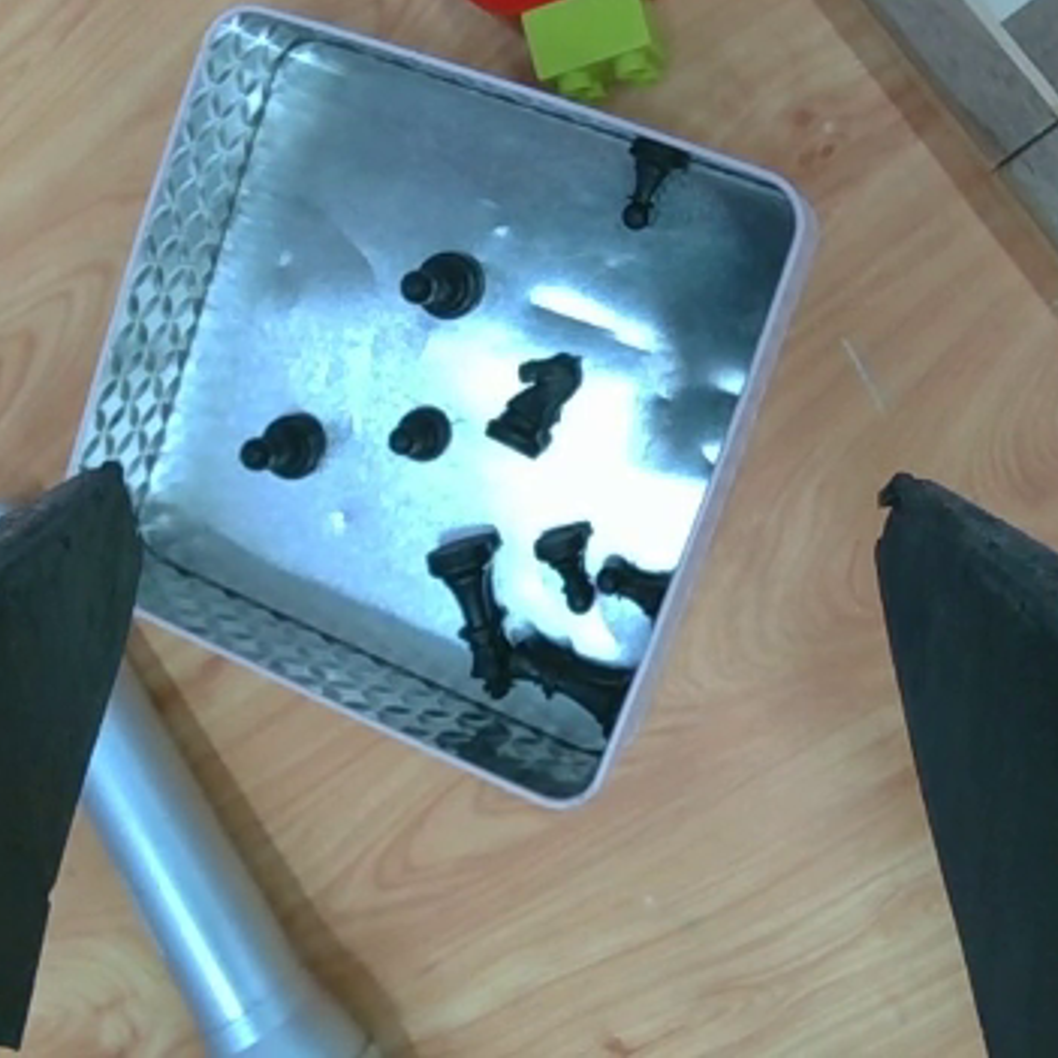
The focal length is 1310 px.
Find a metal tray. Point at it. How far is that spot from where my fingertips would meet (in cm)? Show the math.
Where the fingertips would meet: at (505, 500), depth ≈ 14.9 cm
Metal tray: at (366, 155), depth ≈ 39.2 cm
Forward = object depth - fingertip depth = 39.2 - 14.9 = 24.3 cm
Right of the fingertips ≈ -4.4 cm
Down from the fingertips ≈ -7.5 cm
Total distance = sqrt(forward^2 + right^2 + down^2) = sqrt(24.3^2 + (-4.4)^2 + (-7.5)^2) = 25.8 cm
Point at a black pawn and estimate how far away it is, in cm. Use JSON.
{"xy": [284, 453], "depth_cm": 39.3}
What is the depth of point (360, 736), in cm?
40.1
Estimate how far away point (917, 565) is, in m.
0.135
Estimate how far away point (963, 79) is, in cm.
32.5
